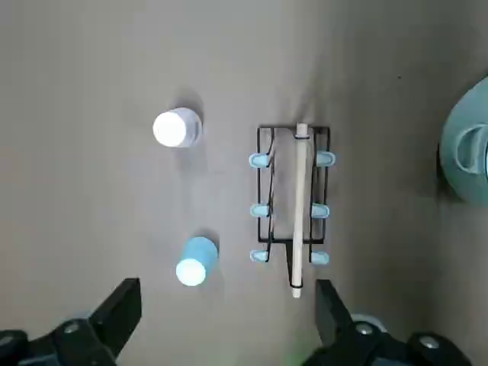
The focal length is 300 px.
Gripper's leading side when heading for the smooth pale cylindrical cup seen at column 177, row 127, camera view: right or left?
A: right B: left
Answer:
B: left
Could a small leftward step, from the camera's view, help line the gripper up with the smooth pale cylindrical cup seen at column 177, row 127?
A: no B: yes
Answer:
B: yes
